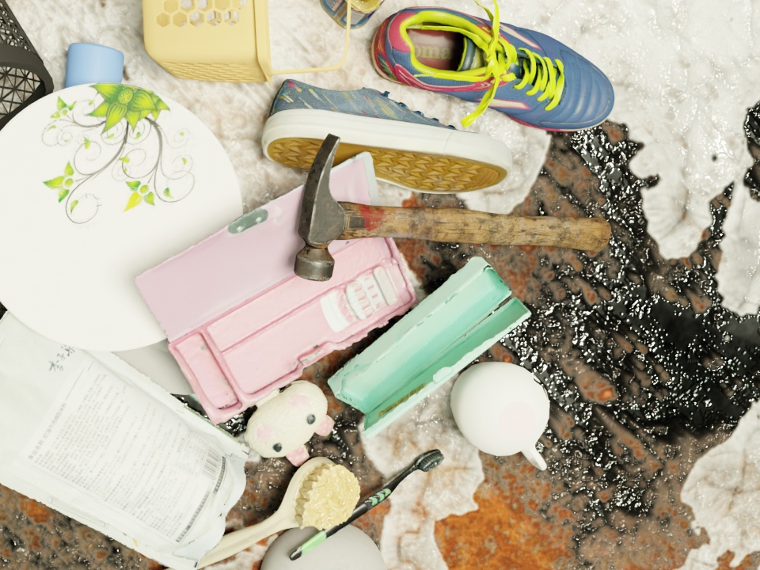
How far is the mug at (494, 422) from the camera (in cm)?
71.2
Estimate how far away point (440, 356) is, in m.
0.63
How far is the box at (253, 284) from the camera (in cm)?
65.8
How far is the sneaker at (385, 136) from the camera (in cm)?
66.3
